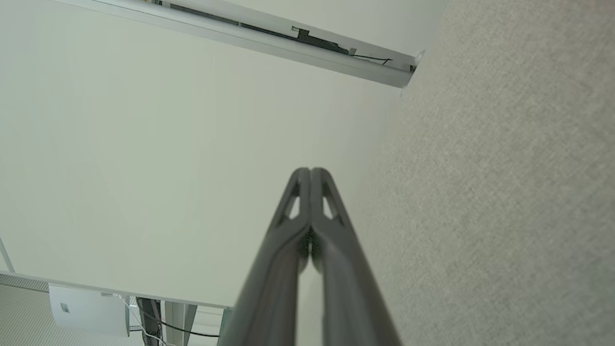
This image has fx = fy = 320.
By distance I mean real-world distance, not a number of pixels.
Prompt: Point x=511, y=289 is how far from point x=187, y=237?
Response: Somewhere around 36.9 inches.

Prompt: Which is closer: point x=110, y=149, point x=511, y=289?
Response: Point x=511, y=289 is nearer.

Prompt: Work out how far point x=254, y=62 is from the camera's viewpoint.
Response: 25.6 inches or so.

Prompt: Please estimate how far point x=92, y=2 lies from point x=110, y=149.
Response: 13.2 inches

